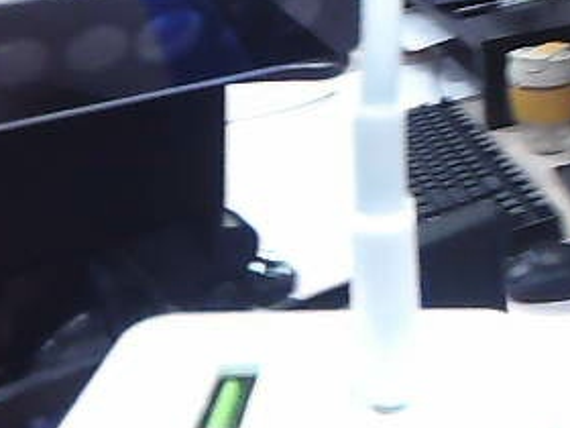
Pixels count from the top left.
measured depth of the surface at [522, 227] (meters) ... 0.884
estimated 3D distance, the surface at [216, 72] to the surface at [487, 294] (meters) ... 0.080
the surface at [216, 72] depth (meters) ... 0.151
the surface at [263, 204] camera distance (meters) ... 1.098
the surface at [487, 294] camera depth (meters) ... 0.194
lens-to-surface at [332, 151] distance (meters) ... 1.211
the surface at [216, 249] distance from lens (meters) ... 0.203
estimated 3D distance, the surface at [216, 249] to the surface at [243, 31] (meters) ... 0.069
